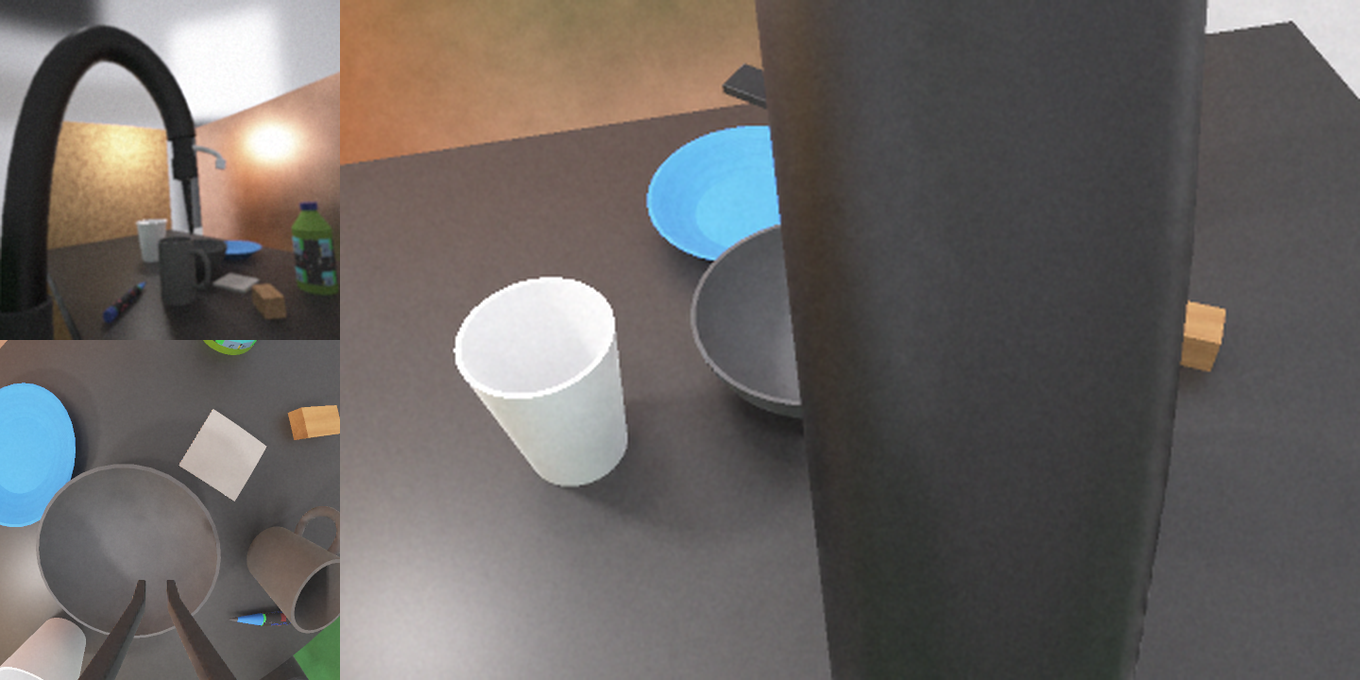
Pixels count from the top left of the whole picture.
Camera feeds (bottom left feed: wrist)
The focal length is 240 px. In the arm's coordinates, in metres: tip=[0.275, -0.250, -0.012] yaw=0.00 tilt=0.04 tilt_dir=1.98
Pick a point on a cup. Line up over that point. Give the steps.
Cup: at (48, 654)
Going straight down, the gripper lands at: (157, 545)
Offset right in the picture ≈ -0.108 m
Offset up in the picture ≈ -0.094 m
Picture right, in the arm's axes = (cos(yaw), sin(yaw)) = (cos(0.00), sin(0.00)) = (1.000, 0.000)
Picture up, in the arm's axes = (-sin(yaw), cos(yaw)) = (0.000, 1.000)
Move = offset right × picture right + offset up × picture up = -0.108 × (1.000, 0.000) + (-0.094) × (0.000, 1.000) = (-0.108, -0.094) m
New position = tip + move = (0.275, -0.250) + (-0.108, -0.094) = (0.167, -0.344) m
Distance to move = √((-0.108)² + (-0.094)²) = 0.143 m
Already lined up (within 0.02 m)? 0.143 ≥ 0.02, so no
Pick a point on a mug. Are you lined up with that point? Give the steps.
Mug: at (295, 566)
Going straight down, the gripper lands at: (157, 545)
Offset right in the picture ≈ 0.107 m
Offset up in the picture ≈ 0.006 m (measured in the arm's xy plane; from this camera angle, the point appears below the landing spot)
Picture right, in the arm's axes = (cos(yaw), sin(yaw)) = (cos(0.00), sin(0.00)) = (1.000, 0.000)
Picture up, in the arm's axes = (-sin(yaw), cos(yaw)) = (0.000, 1.000)
Move = offset right × picture right + offset up × picture up = 0.107 × (1.000, 0.000) + 0.006 × (0.000, 1.000) = (0.107, 0.006) m
New position = tip + move = (0.275, -0.250) + (0.107, 0.006) = (0.382, -0.244) m
Distance to move = √(0.107² + 0.006²) = 0.107 m
Lined up (within 0.02 m)? 0.107 ≥ 0.02, so no
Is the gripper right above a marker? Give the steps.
Marker: at (265, 618)
Going straight down, the gripper lands at: (157, 545)
Offset right in the picture ≈ 0.127 m
Offset up in the picture ≈ -0.093 m
Picture right, in the arm's axes = (cos(yaw), sin(yaw)) = (cos(0.00), sin(0.00)) = (1.000, 0.000)
Picture up, in the arm's axes = (-sin(yaw), cos(yaw)) = (0.000, 1.000)
Move = offset right × picture right + offset up × picture up = 0.127 × (1.000, 0.000) + (-0.093) × (0.000, 1.000) = (0.127, -0.093) m
New position = tip + move = (0.275, -0.250) + (0.127, -0.093) = (0.402, -0.343) m
Distance to move = √(0.127² + (-0.093)²) = 0.157 m
Lined up (within 0.02 m)? 0.157 ≥ 0.02, so no
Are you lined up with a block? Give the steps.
Block: at (314, 421)
Going straight down, the gripper lands at: (157, 545)
Offset right in the picture ≈ 0.160 m
Offset up in the picture ≈ 0.129 m
Picture right, in the arm's axes = (cos(yaw), sin(yaw)) = (cos(0.00), sin(0.00)) = (1.000, 0.000)
Picture up, in the arm's axes = (-sin(yaw), cos(yaw)) = (0.000, 1.000)
Move = offset right × picture right + offset up × picture up = 0.160 × (1.000, 0.000) + 0.129 × (0.000, 1.000) = (0.160, 0.129) m
New position = tip + move = (0.275, -0.250) + (0.160, 0.129) = (0.435, -0.121) m
Distance to move = √(0.160² + 0.129²) = 0.206 m
Lined up (within 0.02 m)? 0.206 ≥ 0.02, so no
